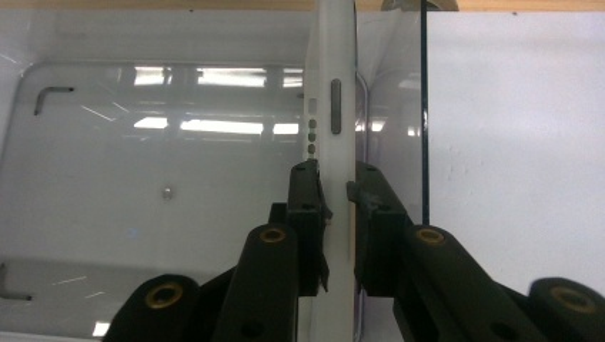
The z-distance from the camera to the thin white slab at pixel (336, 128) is 87 millimeters.
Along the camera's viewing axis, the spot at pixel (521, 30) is 184 millimeters out.
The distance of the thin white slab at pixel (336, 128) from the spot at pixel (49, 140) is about 198 millimeters.
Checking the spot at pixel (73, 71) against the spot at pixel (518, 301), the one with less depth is the spot at pixel (518, 301).
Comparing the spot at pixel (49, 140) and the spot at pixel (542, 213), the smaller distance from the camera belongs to the spot at pixel (542, 213).
